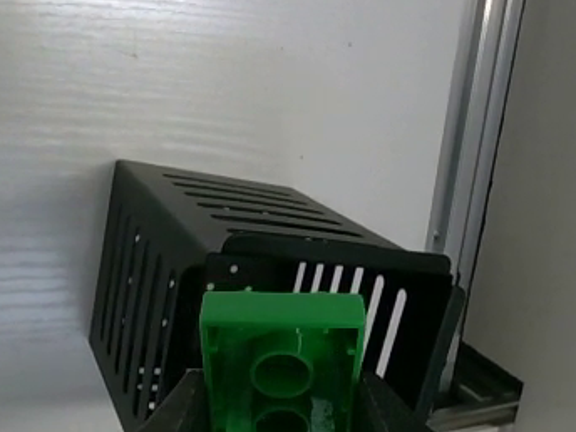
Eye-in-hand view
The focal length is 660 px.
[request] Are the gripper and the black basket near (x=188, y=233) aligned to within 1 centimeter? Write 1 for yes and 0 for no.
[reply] 0
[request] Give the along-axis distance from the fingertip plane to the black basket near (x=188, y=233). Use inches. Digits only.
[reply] 1.4
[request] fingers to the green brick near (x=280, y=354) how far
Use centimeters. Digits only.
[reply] 2.0
